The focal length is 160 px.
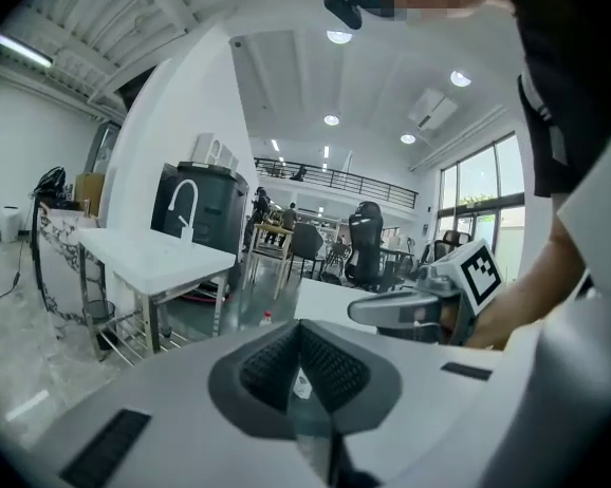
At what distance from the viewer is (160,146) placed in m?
0.71

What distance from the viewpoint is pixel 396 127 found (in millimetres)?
4664

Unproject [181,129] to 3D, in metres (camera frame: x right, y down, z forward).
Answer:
(-1.648, -1.549, 1.489)

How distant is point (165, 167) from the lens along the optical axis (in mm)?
1040

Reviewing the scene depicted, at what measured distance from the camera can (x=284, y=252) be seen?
1463 mm

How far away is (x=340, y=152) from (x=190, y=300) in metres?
7.15

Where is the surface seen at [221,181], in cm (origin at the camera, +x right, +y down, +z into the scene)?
(-60.5, -45.7, 101.7)

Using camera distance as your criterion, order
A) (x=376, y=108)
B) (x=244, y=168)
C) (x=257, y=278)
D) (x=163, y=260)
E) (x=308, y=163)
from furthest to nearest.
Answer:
(x=308, y=163) → (x=376, y=108) → (x=244, y=168) → (x=257, y=278) → (x=163, y=260)

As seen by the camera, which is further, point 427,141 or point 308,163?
point 308,163

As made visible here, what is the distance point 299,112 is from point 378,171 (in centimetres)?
403.2

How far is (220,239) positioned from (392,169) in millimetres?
7338

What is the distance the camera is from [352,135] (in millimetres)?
5632

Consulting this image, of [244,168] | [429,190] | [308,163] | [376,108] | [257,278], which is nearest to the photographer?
[257,278]

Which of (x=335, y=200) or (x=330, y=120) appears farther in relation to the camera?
(x=335, y=200)

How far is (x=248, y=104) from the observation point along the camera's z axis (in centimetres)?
488.3

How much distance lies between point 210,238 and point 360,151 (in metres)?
6.95

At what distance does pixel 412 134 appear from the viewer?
14.475ft

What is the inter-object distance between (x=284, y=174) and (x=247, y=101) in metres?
3.45

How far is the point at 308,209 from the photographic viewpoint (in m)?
7.04

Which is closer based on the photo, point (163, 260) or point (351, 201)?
point (163, 260)

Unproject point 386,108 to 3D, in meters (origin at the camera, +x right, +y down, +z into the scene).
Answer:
(2.817, -4.550, 4.102)

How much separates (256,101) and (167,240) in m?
7.05

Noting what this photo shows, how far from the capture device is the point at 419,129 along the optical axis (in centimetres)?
422.5
